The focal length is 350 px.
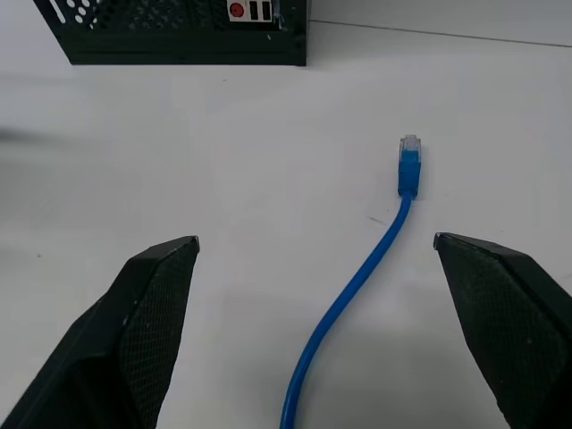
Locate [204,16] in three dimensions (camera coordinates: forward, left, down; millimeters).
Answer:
(250, 55, -141)

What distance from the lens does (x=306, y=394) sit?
0.135 meters

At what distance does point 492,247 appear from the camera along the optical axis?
3.25 inches

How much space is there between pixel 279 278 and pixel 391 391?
6.5 centimetres

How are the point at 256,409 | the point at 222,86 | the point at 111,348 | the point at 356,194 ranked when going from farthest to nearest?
the point at 222,86 > the point at 356,194 > the point at 256,409 > the point at 111,348

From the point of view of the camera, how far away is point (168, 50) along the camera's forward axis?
0.895 ft

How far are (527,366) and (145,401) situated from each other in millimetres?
71

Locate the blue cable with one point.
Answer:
[357,286]

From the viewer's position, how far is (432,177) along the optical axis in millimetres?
194

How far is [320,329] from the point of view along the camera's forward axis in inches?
5.53

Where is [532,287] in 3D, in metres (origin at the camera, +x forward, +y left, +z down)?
(0.066, -0.047, 0.014)

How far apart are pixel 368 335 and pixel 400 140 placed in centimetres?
11.5

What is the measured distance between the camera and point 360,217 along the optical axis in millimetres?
183

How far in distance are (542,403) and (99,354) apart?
76 mm

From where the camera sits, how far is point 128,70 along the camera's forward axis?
284 mm

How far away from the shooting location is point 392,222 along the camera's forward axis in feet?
0.589

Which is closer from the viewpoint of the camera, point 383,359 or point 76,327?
point 76,327
